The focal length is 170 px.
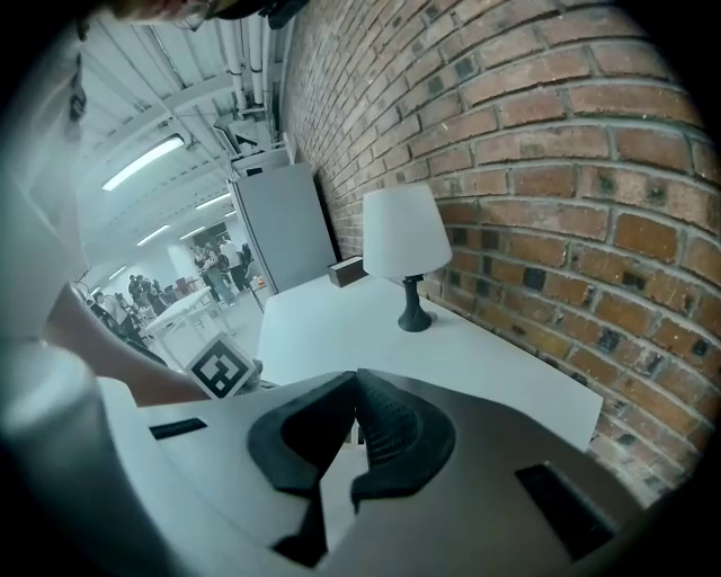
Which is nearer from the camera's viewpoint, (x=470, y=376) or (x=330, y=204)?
(x=470, y=376)

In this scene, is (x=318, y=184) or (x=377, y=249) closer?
(x=377, y=249)

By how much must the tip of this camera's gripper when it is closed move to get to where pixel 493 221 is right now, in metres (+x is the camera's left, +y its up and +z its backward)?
(-0.274, 0.181, -0.166)

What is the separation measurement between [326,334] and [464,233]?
1.591ft

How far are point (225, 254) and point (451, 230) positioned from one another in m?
4.153

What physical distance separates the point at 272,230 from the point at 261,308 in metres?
1.957

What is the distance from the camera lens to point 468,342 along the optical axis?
0.363 m

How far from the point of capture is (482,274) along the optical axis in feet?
1.120

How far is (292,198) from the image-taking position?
1017mm

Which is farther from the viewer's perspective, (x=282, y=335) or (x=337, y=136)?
(x=337, y=136)

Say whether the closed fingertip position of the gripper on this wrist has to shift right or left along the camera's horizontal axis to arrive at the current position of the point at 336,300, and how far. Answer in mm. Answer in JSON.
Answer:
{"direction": "left", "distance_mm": 90}

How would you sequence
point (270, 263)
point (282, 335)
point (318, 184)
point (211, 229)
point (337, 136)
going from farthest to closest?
point (211, 229) → point (318, 184) → point (270, 263) → point (337, 136) → point (282, 335)

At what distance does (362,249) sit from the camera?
941 millimetres

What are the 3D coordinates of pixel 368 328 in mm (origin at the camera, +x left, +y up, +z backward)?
(-31, -128, -511)

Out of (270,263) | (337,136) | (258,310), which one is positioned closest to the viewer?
(337,136)

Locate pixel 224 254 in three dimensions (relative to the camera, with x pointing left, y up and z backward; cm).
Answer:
(286.7, 69.4, -307.1)

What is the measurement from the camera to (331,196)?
1048 millimetres

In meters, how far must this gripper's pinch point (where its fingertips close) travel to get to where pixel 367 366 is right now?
0.311

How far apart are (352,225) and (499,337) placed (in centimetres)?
85.0

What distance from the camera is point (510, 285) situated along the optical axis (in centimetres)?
28.4

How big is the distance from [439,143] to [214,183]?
4.468 m

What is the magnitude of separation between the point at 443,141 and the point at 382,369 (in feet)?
1.737

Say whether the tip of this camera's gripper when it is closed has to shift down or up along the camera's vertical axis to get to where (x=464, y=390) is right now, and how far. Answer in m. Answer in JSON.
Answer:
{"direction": "down", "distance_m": 0.146}

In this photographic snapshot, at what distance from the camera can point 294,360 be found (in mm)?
456

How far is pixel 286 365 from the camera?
1.448 feet

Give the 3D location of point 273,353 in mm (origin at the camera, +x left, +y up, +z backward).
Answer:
(278, -217, -500)

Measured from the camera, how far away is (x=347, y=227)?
100.0cm
